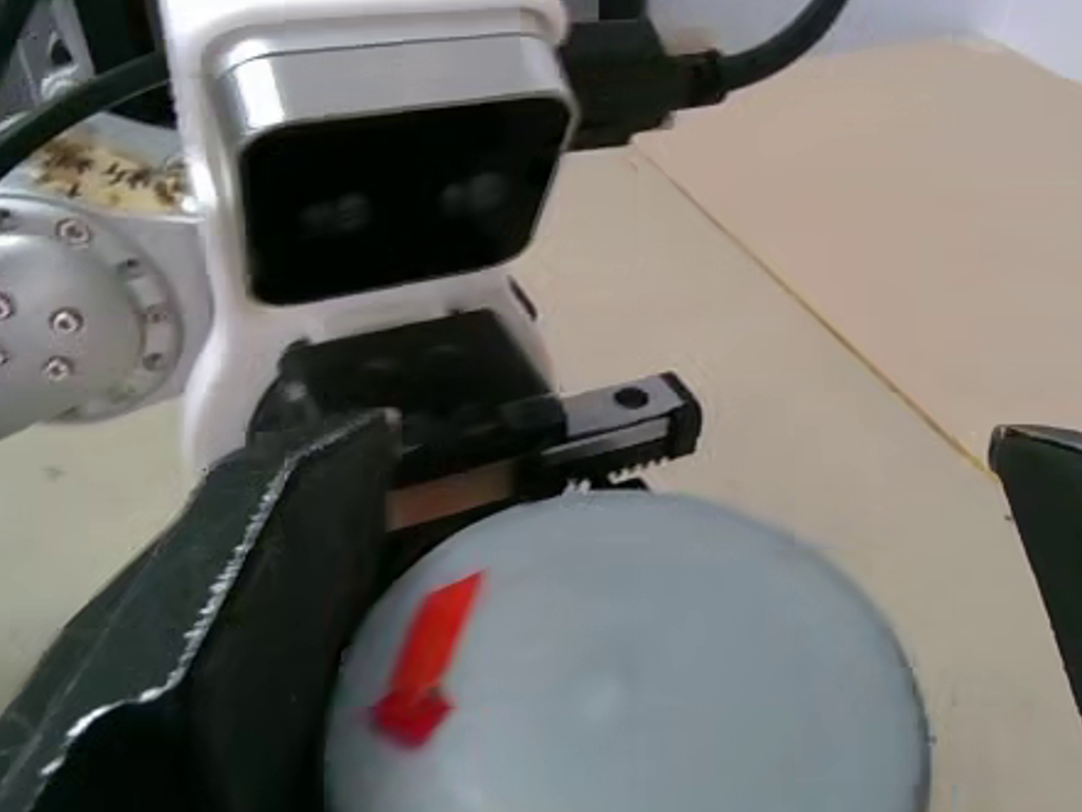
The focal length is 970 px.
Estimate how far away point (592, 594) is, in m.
0.084
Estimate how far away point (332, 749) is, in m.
0.075
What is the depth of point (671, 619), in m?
0.083
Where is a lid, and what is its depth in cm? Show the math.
Location: (639, 710)
Edges: (357, 640), (925, 763)
Size in the image = sqrt((925 - 357)^2 + (763 - 640)^2) = 581 px
True size: about 4.8 cm
Distance from the camera = focal length * true size / size in the image = 970 * 4.8 / 581 = 8.0 cm
